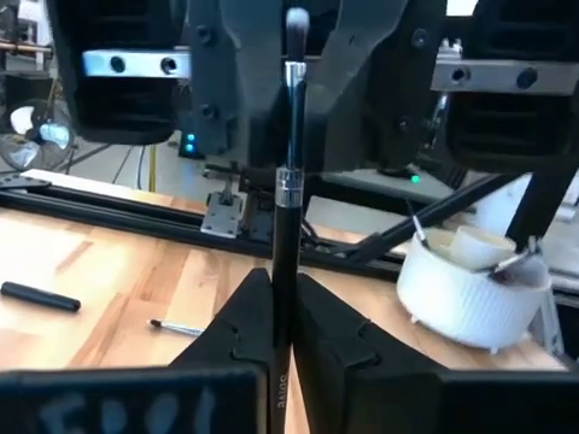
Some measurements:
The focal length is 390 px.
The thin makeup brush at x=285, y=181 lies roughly 1.4 inches from the fingertips.
